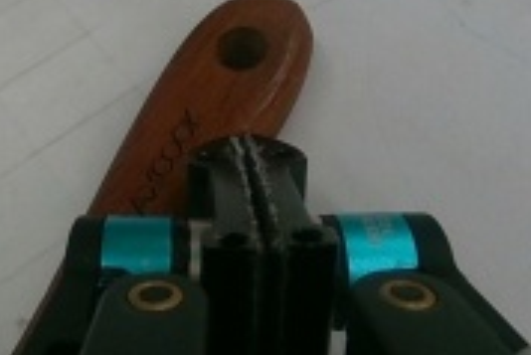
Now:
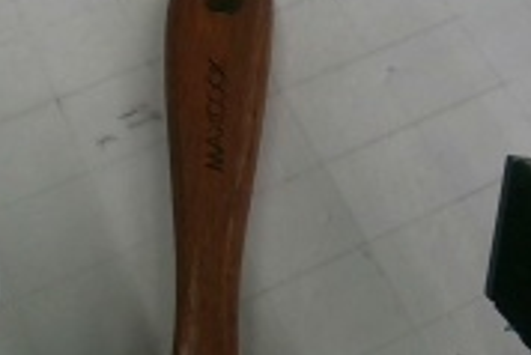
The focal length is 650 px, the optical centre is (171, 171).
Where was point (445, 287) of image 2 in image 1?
[11, 247]
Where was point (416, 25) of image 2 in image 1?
[5, 2]
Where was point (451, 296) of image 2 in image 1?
[17, 255]
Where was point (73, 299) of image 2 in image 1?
out of view
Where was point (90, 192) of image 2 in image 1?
out of view
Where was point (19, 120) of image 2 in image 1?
out of view
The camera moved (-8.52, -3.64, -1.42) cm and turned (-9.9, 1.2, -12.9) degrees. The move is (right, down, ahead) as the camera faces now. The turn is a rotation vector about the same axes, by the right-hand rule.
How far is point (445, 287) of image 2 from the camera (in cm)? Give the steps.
Same point in image 1: (11, 247)
Lens distortion: small
Corrected for the turn = (11, 247) rotated by (9.9, -1.2, 12.9) degrees = (-4, 96)
Parallax in x = -4 − 445 = -449 px
Pixels from centre = -4 − 171 = -175 px
Depth = (focal length × move right − pixels from centre × move ahead) ÷ parallax = (650 × (-8.52) − (-175) × (-1.42)) ÷ (-449) = (-5538 − 248.5) ÷ (-449) = -5786.5 ÷ (-449) = 12.9 cm
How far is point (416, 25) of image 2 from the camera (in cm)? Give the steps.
Same point in image 1: (5, 2)
Lens distortion: small
Corrected for the turn = (5, 2) rotated by (9.9, -1.2, 12.9) degrees = (37, -163)
Parallax in x = 37 − 416 = -379 px
Pixels from centre = 37 − 171 = -134 px
Depth = (focal length × move right − pixels from centre × move ahead) ÷ parallax = (650 × (-8.52) − (-134) × (-1.42)) ÷ (-379) = (-5538 − 190.28) ÷ (-379) = -5728.28 ÷ (-379) = 15.1 cm
